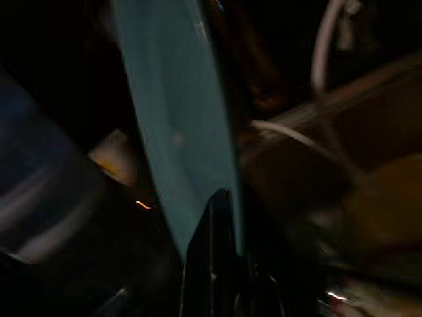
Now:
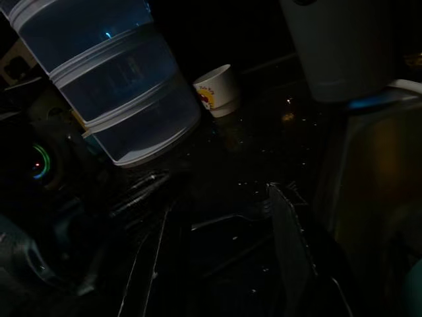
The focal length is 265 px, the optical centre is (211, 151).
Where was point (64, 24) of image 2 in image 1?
out of view
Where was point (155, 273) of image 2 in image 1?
on the gripper
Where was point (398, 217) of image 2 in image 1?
[293, 237]
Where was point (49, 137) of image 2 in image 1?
out of view
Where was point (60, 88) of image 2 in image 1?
out of view
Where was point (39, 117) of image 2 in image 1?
out of view
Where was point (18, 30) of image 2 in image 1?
out of view
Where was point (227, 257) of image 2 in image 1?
out of view
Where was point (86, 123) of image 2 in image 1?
out of view
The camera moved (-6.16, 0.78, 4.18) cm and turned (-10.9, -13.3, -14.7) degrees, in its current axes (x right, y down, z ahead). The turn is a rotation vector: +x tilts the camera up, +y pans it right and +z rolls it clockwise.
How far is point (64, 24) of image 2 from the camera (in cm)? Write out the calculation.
Match in image 1: out of view, so can't triangulate
Depth ≈ 45.4 cm
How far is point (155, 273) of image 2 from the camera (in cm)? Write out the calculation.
Match in image 1: it moves with the camera, so can't triangulate
Depth ≈ 6.7 cm
